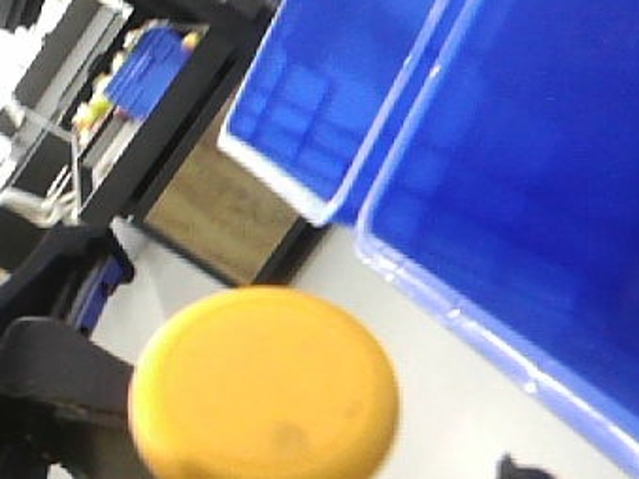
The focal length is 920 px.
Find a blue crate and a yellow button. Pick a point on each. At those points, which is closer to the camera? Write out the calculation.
Blue crate: pixel (615, 289), depth ≈ 54.2 cm
Yellow button: pixel (264, 389), depth ≈ 12.9 cm
Comparison: 12.9 < 54.2
Answer: yellow button
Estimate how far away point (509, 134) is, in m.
0.506
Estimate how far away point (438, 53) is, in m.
0.538
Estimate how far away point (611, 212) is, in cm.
53.0
